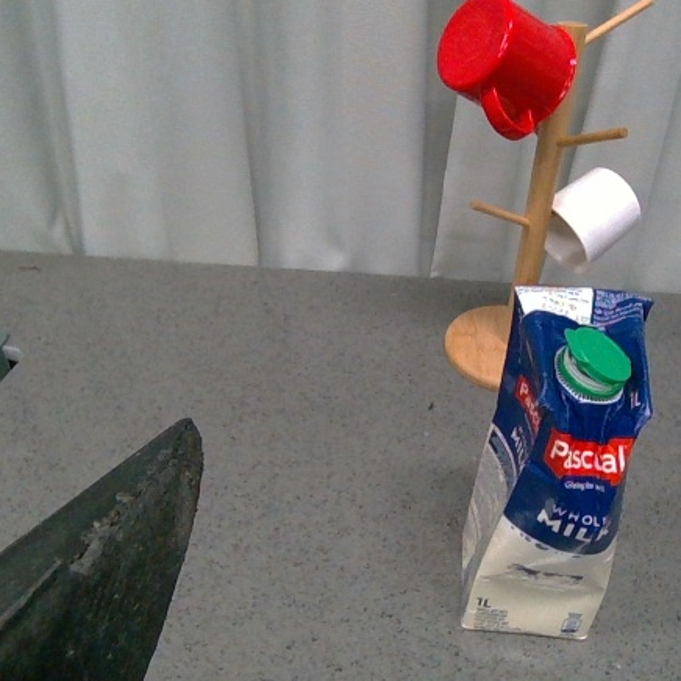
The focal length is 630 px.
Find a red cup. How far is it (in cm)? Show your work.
Position in the image: (509, 61)
Edges: (456, 12), (557, 104)
Apparent size = √((557 − 456)² + (104 − 12)²) = 137 px
Physical size ≈ 9.1 cm
Depth = focal length × physical size ÷ apparent size = 630 × 9.1 ÷ 137 = 41.8 cm
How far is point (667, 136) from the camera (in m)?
0.625
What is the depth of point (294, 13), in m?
0.572
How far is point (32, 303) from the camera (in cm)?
62.7
